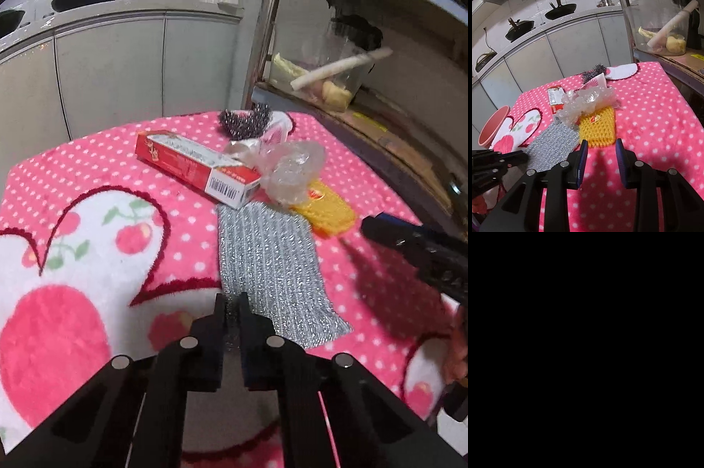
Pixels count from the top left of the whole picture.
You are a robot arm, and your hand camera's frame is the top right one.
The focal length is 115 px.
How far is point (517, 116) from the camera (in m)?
0.286
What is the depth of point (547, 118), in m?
0.241
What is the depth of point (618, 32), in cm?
74.7
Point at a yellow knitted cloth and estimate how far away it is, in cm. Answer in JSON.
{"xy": [597, 129], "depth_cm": 16.4}
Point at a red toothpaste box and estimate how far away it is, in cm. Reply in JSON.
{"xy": [556, 103], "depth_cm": 22.1}
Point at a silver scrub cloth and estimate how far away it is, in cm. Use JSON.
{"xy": [556, 143], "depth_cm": 17.4}
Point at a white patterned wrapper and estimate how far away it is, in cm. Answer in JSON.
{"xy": [596, 80], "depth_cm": 22.0}
